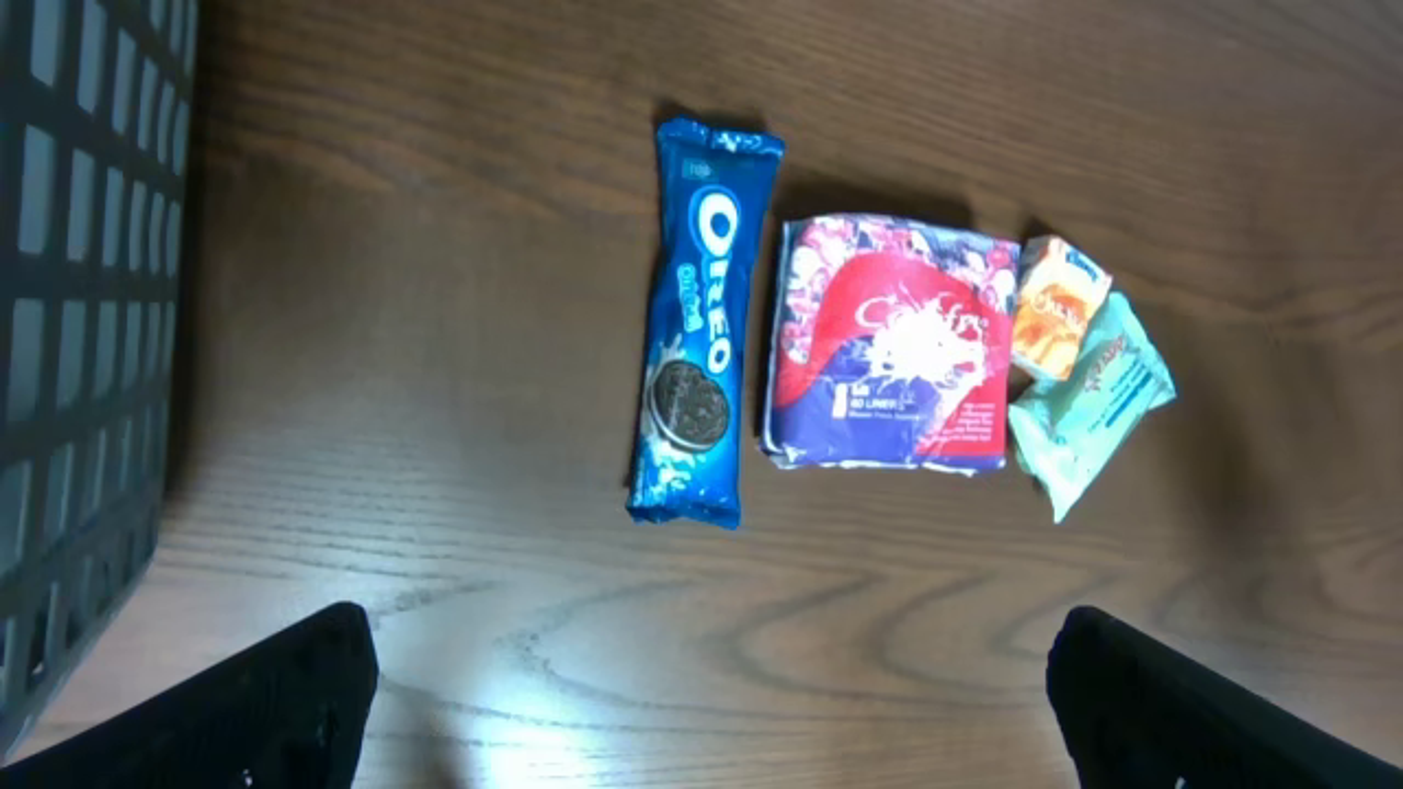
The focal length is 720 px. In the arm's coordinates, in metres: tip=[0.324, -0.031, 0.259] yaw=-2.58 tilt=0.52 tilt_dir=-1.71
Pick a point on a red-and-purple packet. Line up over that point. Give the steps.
Red-and-purple packet: pixel (899, 286)
Spot straight below the gripper: (515, 426)
Offset right in the picture ≈ 0.174 m
Offset up in the picture ≈ 0.071 m
Picture right, in the arm's axes = (cos(yaw), sin(yaw)) = (cos(-2.58), sin(-2.58)) = (-0.846, -0.533)
Picture up, in the arm's axes = (-sin(yaw), cos(yaw)) = (0.533, -0.846)
Move = offset right × picture right + offset up × picture up = 0.174 × (-0.846, -0.533) + 0.071 × (0.533, -0.846) = (-0.109, -0.153) m
Target = tip + move = (0.324, -0.031) + (-0.109, -0.153) = (0.215, -0.184) m
Length of the move = √((-0.109)² + (-0.153)²) = 0.188 m
Lined up before the move (within 0.02 m)? 0.188 ≥ 0.02, so no
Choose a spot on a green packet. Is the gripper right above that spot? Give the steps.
Green packet: pixel (1075, 417)
Spot straight below the gripper: (515, 426)
Offset right in the picture ≈ 0.314 m
Offset up in the picture ≈ 0.003 m
Picture right, in the arm's axes = (cos(yaw), sin(yaw)) = (cos(-2.58), sin(-2.58)) = (-0.846, -0.533)
Picture up, in the arm's axes = (-sin(yaw), cos(yaw)) = (0.533, -0.846)
Move = offset right × picture right + offset up × picture up = 0.314 × (-0.846, -0.533) + 0.003 × (0.533, -0.846) = (-0.264, -0.170) m
Target = tip + move = (0.324, -0.031) + (-0.264, -0.170) = (0.060, -0.201) m
Length of the move = √((-0.264)² + (-0.170)²) = 0.314 m
Lined up (within 0.02 m)? 0.314 ≥ 0.02, so no
